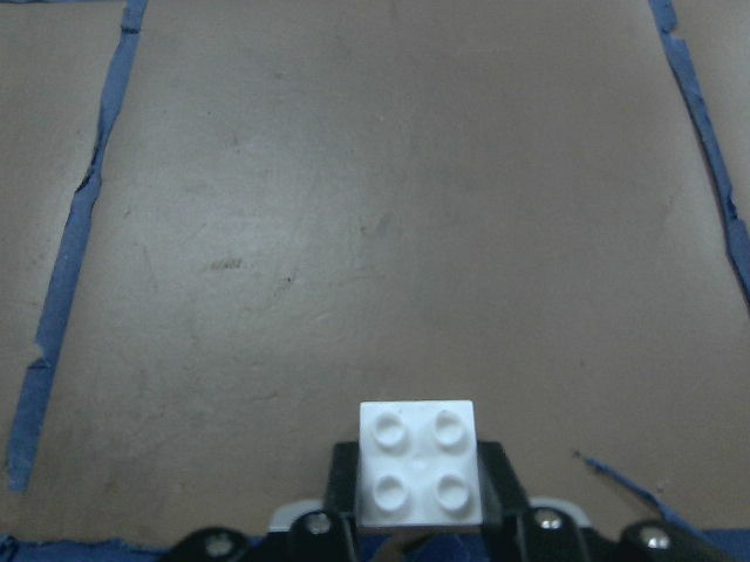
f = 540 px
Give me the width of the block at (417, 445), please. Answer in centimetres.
3.0

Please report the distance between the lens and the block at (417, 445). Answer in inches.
5.7

